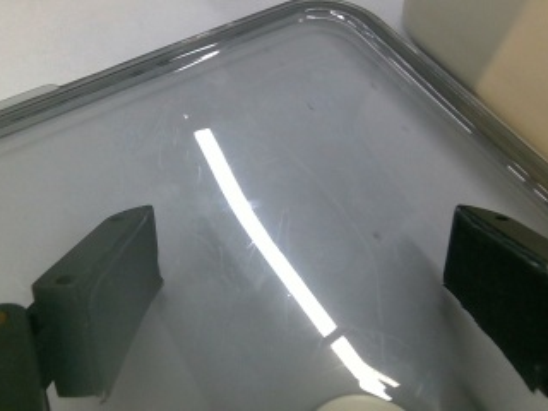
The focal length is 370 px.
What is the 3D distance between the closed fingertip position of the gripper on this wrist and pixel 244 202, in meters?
0.02

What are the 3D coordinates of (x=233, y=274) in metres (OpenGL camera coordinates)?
(-0.011, -0.020, -0.106)

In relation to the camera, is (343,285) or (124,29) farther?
(124,29)

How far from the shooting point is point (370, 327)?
0.10 meters

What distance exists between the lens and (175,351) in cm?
9.5

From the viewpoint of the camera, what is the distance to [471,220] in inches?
3.17

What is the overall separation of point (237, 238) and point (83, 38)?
0.12 meters

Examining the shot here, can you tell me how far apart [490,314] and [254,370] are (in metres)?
0.06

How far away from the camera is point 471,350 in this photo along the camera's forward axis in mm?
97

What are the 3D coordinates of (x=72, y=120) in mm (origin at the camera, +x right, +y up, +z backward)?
(-71, 30, -130)

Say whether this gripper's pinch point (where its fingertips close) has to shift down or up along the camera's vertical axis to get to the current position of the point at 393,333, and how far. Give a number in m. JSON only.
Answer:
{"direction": "down", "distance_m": 0.028}

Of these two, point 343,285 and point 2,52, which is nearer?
point 343,285

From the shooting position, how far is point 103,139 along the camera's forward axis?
5.01 inches

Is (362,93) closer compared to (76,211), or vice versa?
(76,211)

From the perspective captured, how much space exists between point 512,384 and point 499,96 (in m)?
0.09

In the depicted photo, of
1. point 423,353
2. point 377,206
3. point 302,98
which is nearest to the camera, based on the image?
point 423,353

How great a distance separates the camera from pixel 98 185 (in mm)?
118

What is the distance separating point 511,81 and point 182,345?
0.13 m

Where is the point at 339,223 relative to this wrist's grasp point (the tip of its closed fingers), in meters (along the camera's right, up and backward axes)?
(0.013, 0.001, -0.002)

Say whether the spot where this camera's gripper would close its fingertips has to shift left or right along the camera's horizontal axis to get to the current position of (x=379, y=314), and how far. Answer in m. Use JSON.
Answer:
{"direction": "right", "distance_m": 0.021}

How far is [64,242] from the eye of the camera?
0.357 feet

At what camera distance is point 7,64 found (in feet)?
0.48

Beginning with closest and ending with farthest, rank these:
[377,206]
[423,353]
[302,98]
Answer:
[423,353] < [377,206] < [302,98]

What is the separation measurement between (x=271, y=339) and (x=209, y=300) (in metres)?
0.02

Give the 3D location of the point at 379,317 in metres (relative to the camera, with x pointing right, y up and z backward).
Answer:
(0.028, -0.030, -0.101)

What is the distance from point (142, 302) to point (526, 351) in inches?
2.95

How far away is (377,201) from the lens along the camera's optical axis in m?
0.12
